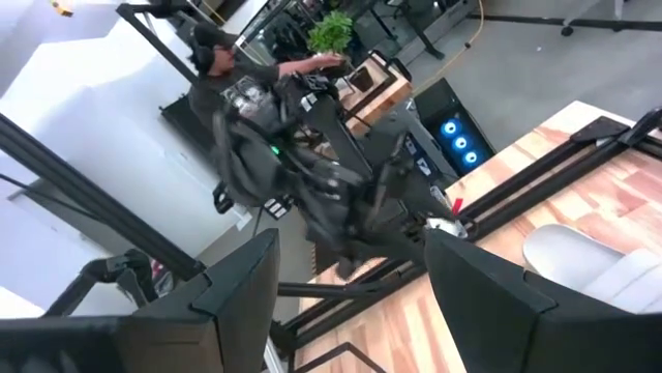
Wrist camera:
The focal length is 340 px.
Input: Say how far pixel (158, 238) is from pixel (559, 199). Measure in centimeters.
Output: Just about 69.2cm.
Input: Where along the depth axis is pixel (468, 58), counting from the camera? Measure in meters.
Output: The camera is 3.444m from pixel (468, 58).
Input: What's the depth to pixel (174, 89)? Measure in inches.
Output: It's roughly 167.1in from the lens.
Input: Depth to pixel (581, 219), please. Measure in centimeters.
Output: Somewhere near 49.8cm.
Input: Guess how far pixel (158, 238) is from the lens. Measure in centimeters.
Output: It's about 60.3cm away.
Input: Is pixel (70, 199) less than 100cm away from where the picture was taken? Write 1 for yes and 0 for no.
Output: 1
